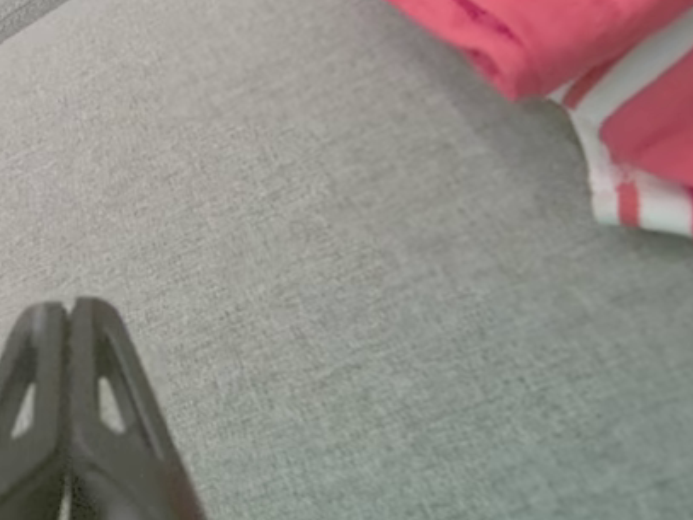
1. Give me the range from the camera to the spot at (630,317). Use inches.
Roughly 7.2 in.
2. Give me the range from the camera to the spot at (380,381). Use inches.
Roughly 7.4 in.
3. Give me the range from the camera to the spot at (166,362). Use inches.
Roughly 8.0 in.
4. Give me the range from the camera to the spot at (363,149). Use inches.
Roughly 9.2 in.
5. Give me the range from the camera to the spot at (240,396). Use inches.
Roughly 7.6 in.
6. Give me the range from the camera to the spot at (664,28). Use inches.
Roughly 7.4 in.
